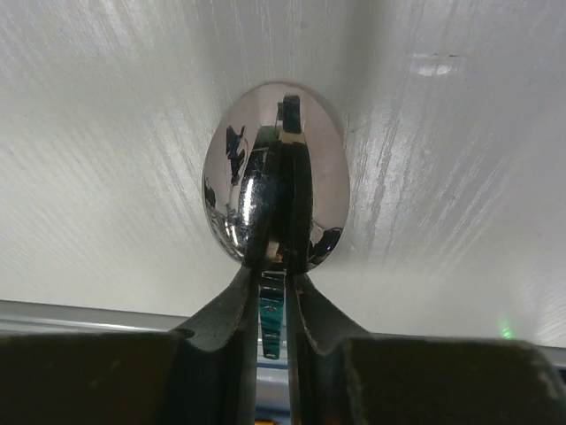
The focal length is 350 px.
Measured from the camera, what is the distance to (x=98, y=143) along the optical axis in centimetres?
10.1

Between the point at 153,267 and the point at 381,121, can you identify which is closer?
the point at 381,121

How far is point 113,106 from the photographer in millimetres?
89

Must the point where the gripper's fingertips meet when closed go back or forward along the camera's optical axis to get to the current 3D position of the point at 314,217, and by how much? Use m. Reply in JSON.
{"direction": "back", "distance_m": 0.046}

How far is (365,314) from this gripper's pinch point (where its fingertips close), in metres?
0.072

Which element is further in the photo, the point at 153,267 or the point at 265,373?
the point at 265,373

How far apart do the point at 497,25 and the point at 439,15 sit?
0.011m

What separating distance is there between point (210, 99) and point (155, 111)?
0.016 metres

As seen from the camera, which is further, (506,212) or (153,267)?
(153,267)

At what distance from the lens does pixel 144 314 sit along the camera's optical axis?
22.9 cm

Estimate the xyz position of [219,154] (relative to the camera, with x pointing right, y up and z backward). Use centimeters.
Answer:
(-1.7, 1.7, -9.5)

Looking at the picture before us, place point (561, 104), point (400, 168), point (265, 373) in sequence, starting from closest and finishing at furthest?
point (561, 104), point (400, 168), point (265, 373)

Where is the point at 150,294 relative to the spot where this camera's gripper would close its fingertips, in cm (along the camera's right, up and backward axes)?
(-7.1, -2.5, -4.7)

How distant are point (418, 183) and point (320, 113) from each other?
3.9 centimetres

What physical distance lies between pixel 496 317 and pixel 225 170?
0.528 feet

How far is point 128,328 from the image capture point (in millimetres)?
239

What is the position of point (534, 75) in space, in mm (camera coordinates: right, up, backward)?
(53, 29, -72)

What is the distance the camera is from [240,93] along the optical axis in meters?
0.082

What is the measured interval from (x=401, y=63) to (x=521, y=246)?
0.089 meters

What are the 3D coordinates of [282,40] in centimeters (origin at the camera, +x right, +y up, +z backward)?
(0.0, 3.6, -7.1)

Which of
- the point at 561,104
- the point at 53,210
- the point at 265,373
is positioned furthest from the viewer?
the point at 265,373

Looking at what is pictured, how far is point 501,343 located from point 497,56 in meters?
0.061

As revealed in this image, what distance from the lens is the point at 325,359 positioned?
0.133 ft

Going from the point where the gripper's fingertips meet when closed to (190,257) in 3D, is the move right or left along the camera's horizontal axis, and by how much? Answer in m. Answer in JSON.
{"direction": "left", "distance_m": 0.037}

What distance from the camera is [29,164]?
11.2 centimetres

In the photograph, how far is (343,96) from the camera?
8.0cm

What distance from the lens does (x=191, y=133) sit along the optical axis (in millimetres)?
94
